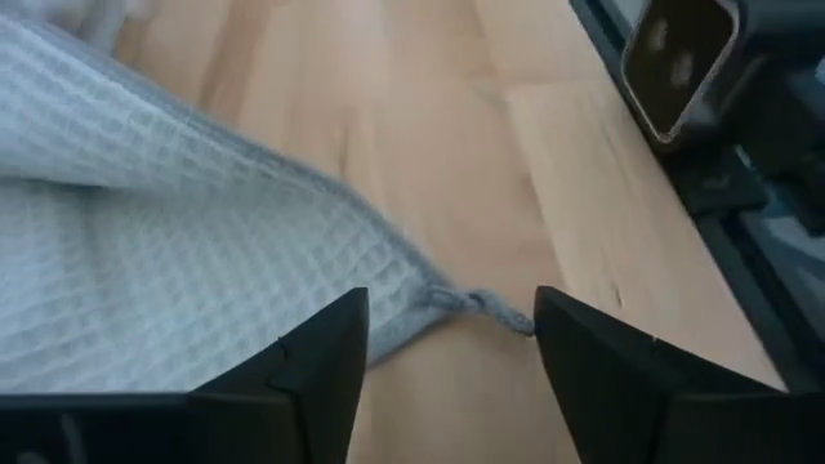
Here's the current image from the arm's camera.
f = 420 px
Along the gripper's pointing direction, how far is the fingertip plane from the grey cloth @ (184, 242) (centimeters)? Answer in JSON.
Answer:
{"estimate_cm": 4.0}
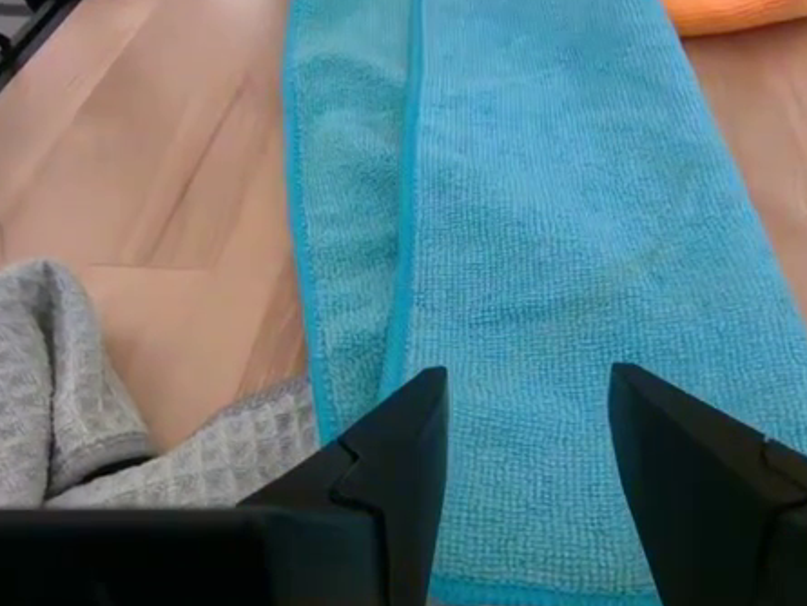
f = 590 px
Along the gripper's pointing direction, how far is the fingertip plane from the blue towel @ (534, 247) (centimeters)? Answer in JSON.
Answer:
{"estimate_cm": 9.7}
